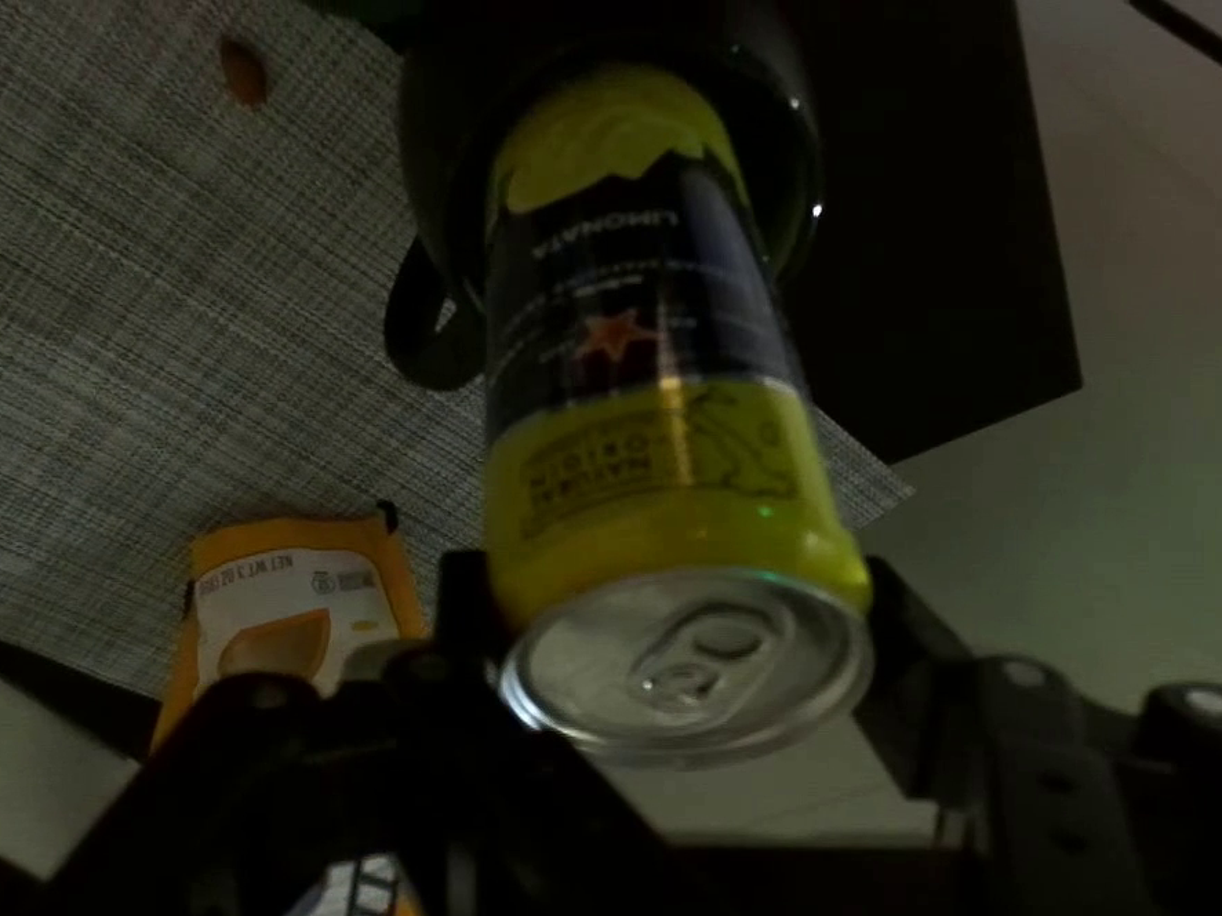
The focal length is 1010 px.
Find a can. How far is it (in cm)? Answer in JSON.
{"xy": [676, 560], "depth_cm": 13.1}
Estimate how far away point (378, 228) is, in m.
0.349
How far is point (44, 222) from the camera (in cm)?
33.9
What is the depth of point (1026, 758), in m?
0.098
